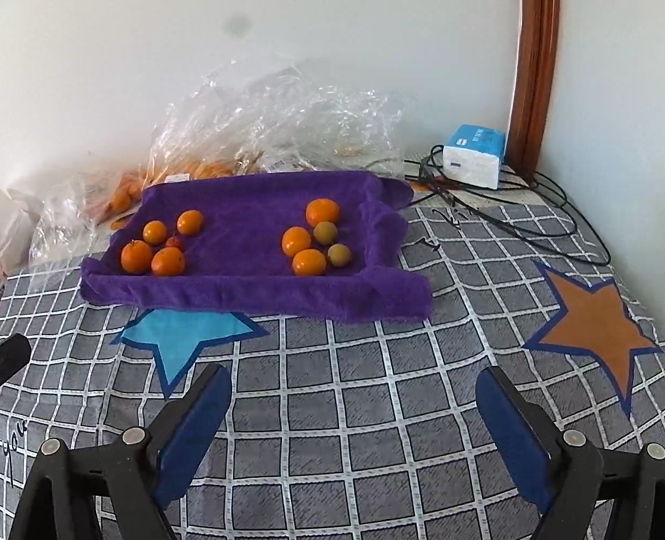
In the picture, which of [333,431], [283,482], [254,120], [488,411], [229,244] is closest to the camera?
[488,411]

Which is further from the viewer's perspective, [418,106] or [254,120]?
[418,106]

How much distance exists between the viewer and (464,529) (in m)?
0.15

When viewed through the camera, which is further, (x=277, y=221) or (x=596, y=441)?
(x=277, y=221)

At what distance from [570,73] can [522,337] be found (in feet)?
1.58

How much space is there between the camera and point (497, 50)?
456mm

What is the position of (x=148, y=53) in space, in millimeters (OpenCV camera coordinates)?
(-327, -376, 414)

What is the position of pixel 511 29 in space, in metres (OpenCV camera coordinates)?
(0.322, -0.456, 0.423)

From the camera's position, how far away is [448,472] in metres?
0.18

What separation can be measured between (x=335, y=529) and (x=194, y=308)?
0.785ft

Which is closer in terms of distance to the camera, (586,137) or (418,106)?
(586,137)

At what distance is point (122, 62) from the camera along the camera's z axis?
412 millimetres

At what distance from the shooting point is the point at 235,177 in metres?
0.45

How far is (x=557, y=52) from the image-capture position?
1.281 ft

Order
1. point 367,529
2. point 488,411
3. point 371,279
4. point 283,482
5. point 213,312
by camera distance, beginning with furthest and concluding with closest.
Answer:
1. point 213,312
2. point 371,279
3. point 283,482
4. point 367,529
5. point 488,411

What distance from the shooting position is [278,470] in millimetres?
195

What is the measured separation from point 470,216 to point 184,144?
46.6 centimetres

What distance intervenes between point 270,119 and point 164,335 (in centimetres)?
36.9

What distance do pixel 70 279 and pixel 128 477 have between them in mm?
454

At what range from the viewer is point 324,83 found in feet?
1.61

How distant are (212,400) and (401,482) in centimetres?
15.8

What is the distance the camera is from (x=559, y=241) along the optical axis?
1.181 ft

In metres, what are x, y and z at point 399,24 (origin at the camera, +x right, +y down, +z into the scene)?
(0.104, -0.416, 0.433)
